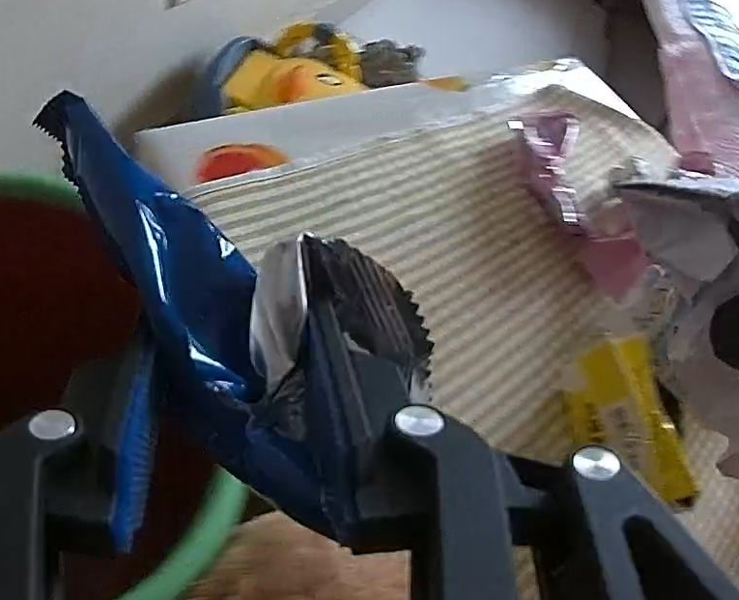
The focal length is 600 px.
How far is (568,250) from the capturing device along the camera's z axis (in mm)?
440

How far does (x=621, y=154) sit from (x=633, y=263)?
20.3 centimetres

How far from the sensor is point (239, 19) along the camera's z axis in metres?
0.884

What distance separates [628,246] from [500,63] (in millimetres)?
1323

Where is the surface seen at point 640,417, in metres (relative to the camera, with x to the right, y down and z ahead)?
(0.151, 0.071, 0.302)

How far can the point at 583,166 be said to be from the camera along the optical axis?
1.688ft

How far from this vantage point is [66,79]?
57.6 cm

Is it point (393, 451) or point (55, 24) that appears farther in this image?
point (55, 24)

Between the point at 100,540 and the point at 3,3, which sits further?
the point at 3,3

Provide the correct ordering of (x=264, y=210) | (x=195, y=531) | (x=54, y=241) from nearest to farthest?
(x=195, y=531) → (x=54, y=241) → (x=264, y=210)

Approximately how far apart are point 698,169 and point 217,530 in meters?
0.421

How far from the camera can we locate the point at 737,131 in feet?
2.210

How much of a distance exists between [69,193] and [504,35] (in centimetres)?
169.4

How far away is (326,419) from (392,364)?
0.017 meters

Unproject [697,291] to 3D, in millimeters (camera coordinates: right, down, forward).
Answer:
(97, 3, 155)

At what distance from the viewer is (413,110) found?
0.469 metres

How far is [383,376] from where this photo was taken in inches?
3.89

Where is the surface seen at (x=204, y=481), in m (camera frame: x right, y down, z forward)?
(-0.064, 0.077, 0.232)

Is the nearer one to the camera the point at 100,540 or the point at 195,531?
the point at 100,540

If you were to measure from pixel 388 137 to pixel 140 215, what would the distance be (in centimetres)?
35.2

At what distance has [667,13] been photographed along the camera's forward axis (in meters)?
1.153

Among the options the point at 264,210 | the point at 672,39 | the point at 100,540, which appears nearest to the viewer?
the point at 100,540

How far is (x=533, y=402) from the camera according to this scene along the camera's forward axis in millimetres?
352
